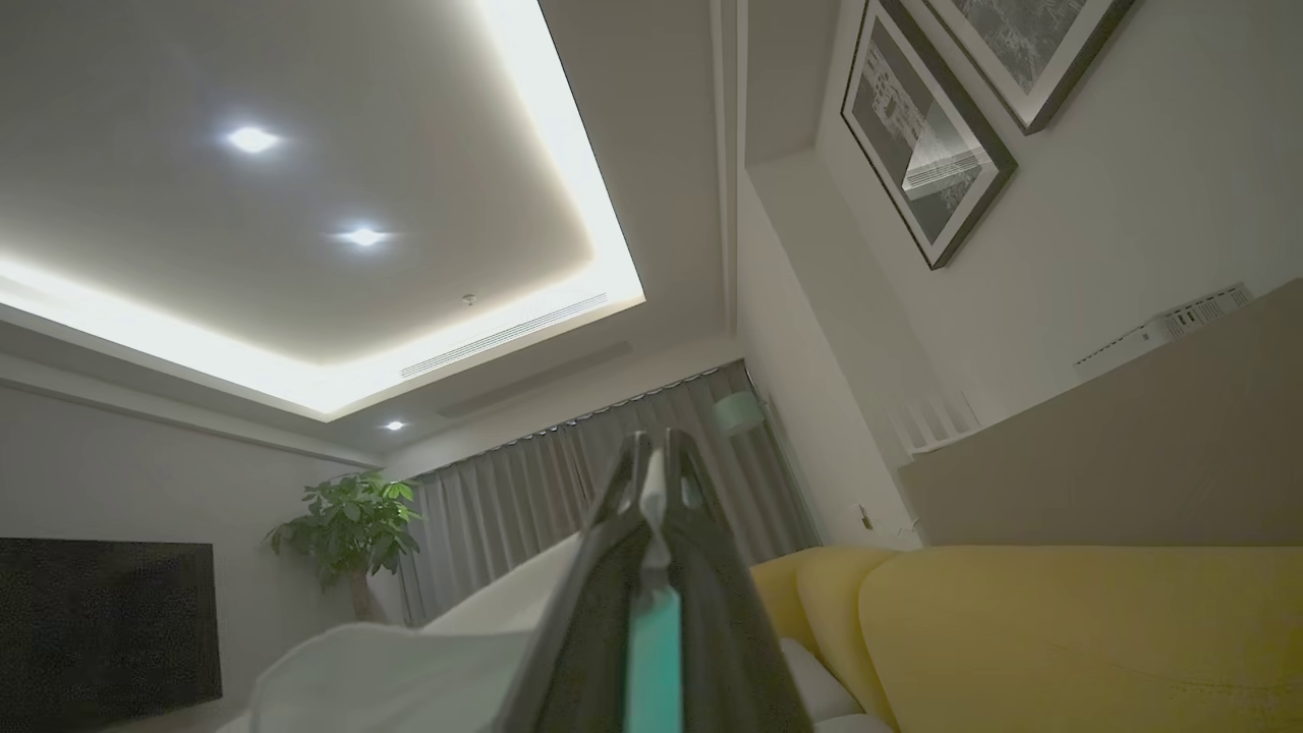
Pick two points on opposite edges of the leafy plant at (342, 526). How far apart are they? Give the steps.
Physical span ≈ 58.5 cm
Opposite edges: (332, 480), (353, 573)
Apparent span = √((353 - 332)² + (573 - 480)²) = 95 px
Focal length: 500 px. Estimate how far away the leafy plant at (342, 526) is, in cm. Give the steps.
Depth = focal length × physical span / apparent span = 500 × 58.5 / 95 = 307.9 cm
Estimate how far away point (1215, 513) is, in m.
0.535
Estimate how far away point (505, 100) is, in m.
1.772
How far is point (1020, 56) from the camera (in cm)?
88.0
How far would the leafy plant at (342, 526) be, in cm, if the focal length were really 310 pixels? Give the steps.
Depth = focal length × physical span / apparent span = 310 × 58.5 / 95 = 190.9 cm
